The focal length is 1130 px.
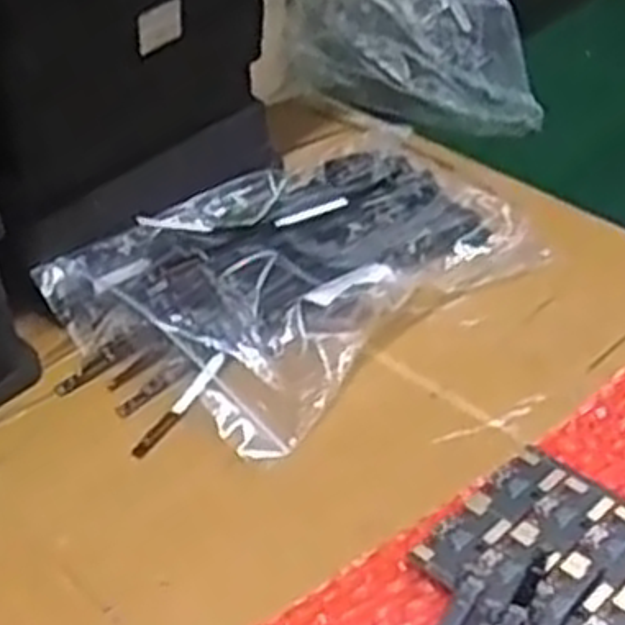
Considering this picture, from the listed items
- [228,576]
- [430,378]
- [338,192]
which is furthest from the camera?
[338,192]

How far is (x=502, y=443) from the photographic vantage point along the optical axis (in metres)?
0.482

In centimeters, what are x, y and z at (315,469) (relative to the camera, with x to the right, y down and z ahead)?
(0.1, 6.6, 47.3)

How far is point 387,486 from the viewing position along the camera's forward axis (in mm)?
467

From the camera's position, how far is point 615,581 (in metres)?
0.418

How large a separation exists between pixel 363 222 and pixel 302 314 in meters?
0.071

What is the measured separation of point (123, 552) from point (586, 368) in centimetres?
22.4

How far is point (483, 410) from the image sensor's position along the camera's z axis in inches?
19.59

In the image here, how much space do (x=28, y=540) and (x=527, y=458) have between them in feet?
0.679

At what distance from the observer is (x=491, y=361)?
0.525 metres

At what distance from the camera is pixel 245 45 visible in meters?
0.572

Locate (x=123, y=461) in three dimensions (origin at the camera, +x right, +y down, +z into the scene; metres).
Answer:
(-0.081, 0.064, 0.479)

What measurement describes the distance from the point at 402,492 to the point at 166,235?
0.177 m

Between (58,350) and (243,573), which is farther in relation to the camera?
(58,350)

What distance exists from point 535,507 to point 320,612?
0.097m

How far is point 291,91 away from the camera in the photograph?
2.336 feet

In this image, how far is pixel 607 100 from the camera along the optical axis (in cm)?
75.4

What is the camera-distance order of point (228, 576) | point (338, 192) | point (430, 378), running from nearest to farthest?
point (228, 576) < point (430, 378) < point (338, 192)

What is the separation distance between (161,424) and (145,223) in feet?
0.350

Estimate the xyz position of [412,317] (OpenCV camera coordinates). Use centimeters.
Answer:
(4.8, 0.3, 54.8)

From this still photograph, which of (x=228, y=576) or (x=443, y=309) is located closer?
(x=228, y=576)

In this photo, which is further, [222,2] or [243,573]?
[222,2]

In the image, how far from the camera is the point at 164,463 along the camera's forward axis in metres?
0.475
